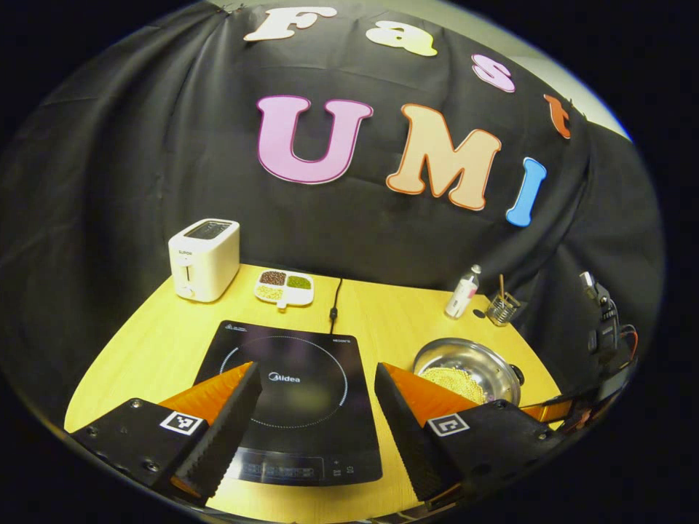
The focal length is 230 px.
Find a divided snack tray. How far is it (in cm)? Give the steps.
Position in the image: (285, 288)
Edge pixels: (254, 287), (313, 292)
Size in pixels = √((313 - 254)² + (292 - 287)²) = 59 px
Real size ≈ 15.5 cm
Depth = focal length · real size / size in pixels = 230 · 15.5 / 59 = 60.4 cm
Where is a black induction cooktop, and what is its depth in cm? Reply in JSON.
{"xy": [298, 421], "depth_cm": 24.1}
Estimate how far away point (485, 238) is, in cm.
63.9
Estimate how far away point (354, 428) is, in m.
0.239
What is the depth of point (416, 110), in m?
0.456
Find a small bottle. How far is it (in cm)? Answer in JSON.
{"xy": [466, 290], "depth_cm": 55.6}
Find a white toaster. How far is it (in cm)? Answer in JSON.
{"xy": [204, 246], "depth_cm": 44.9}
